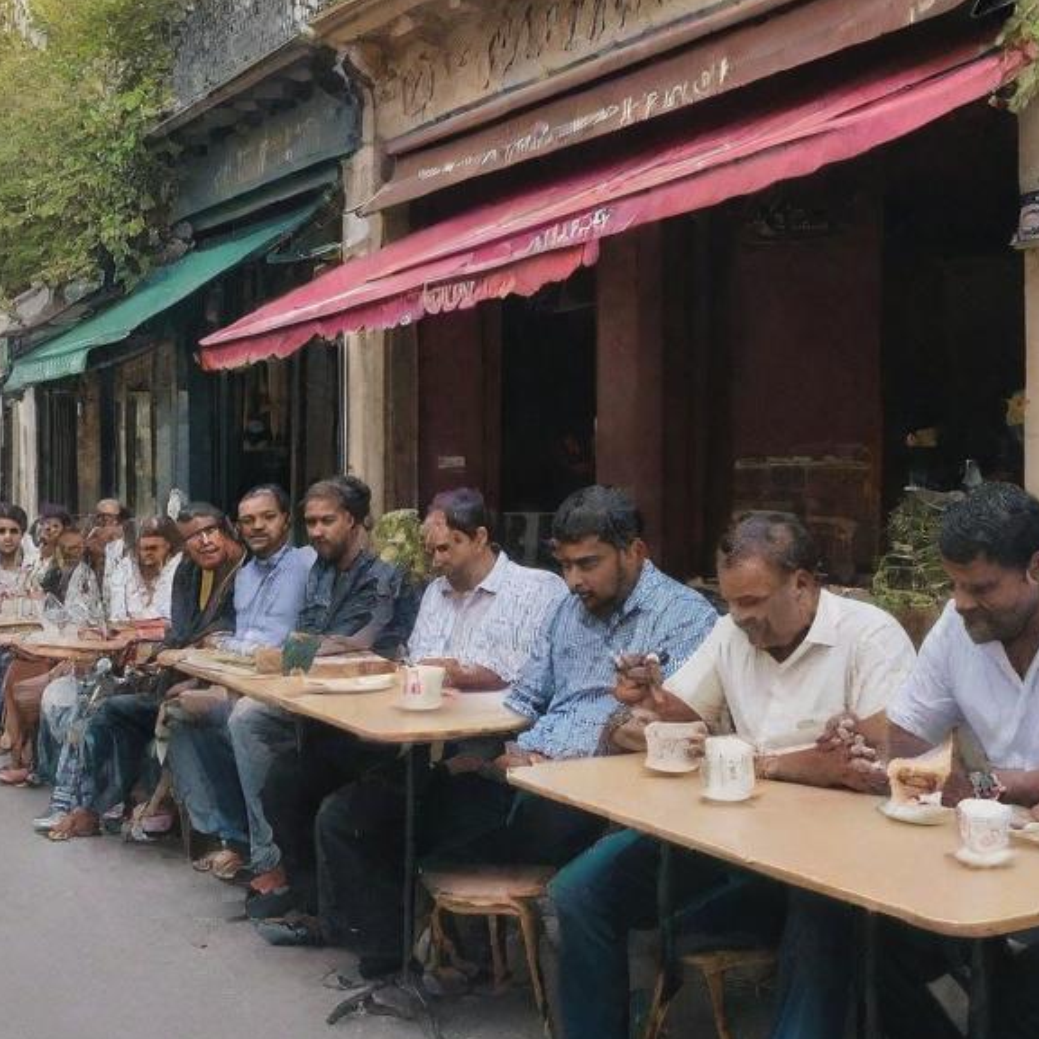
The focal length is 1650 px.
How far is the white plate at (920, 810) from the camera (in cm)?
373.0
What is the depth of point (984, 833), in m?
3.28
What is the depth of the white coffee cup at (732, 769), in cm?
396.9
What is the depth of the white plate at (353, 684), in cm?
577.3
